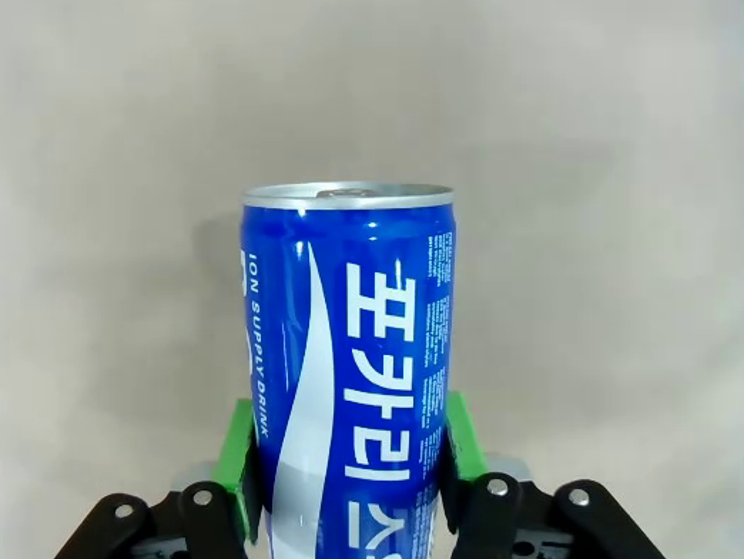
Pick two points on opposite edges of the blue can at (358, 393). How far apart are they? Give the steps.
Physical size ≈ 4.6 cm
Opposite edges: (252, 393), (445, 393)
Size in pixels = 445 - 252 = 193 px
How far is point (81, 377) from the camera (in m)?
0.221
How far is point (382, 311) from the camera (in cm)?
10.6
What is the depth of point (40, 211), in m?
0.199
